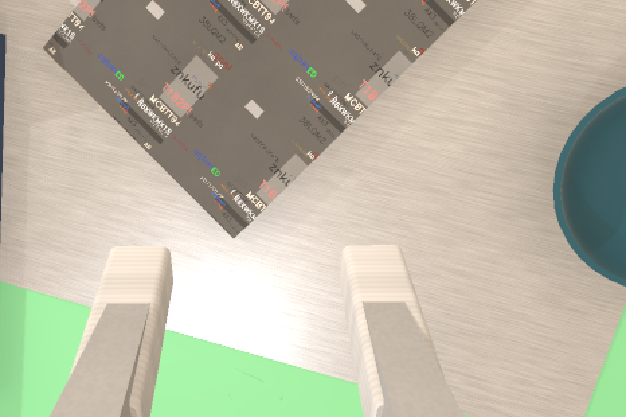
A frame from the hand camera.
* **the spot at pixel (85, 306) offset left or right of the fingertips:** left by 97 mm
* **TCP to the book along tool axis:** 190 mm
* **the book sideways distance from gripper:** right by 4 mm
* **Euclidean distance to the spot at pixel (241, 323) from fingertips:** 221 mm
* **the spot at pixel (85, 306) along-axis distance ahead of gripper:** 161 mm
